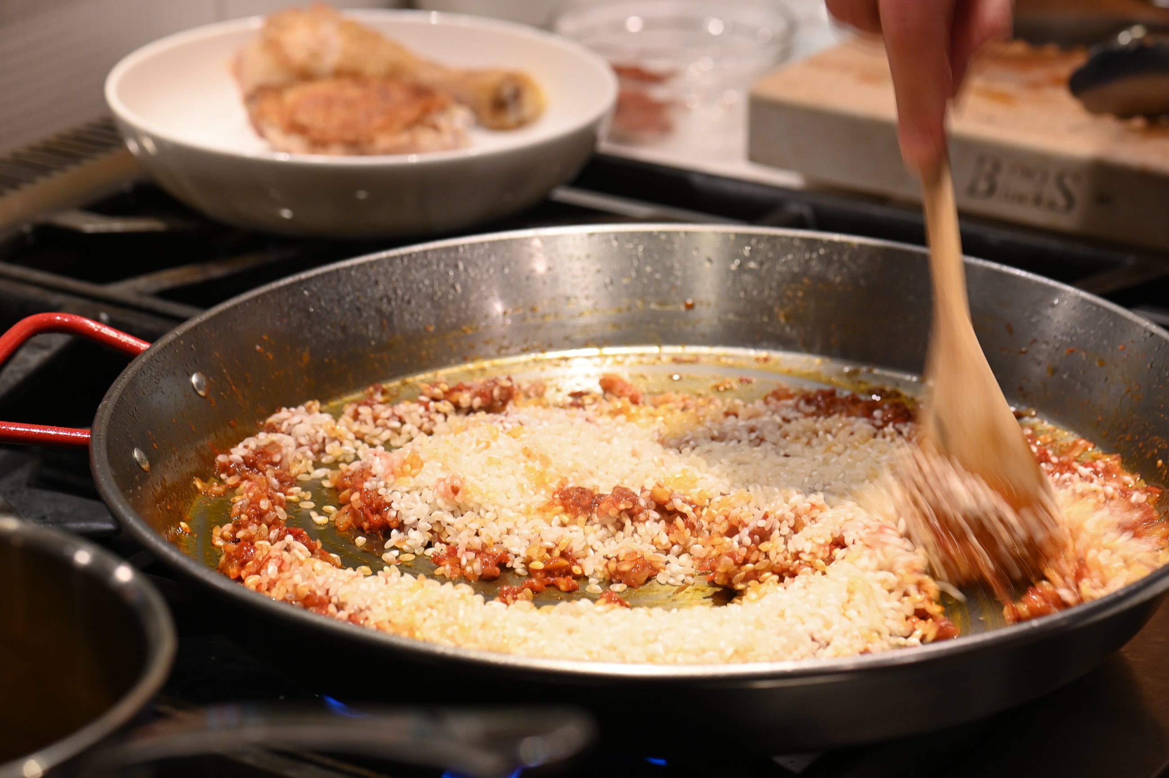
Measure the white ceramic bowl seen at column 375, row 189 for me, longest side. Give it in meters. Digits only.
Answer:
0.235
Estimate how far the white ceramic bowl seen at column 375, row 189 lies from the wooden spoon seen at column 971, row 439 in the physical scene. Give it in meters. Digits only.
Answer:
0.314
